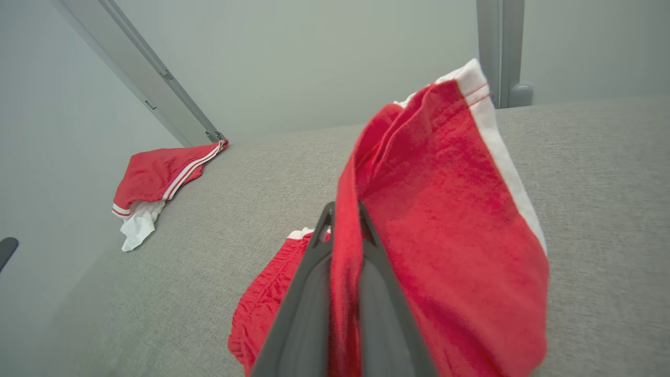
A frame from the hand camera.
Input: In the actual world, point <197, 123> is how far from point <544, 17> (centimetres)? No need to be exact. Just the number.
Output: 108
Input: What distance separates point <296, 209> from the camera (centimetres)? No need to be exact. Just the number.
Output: 30
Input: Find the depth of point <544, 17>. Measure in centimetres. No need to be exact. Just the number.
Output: 43
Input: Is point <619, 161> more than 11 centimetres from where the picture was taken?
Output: yes
